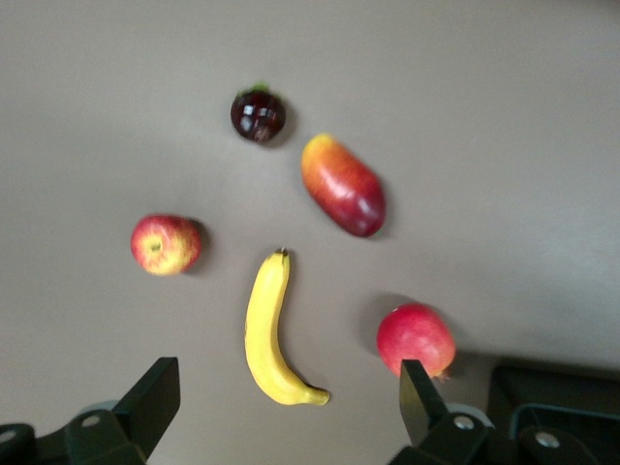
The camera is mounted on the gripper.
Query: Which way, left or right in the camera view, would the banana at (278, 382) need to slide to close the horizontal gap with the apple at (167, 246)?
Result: left
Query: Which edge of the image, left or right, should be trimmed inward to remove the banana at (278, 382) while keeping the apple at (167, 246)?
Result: right
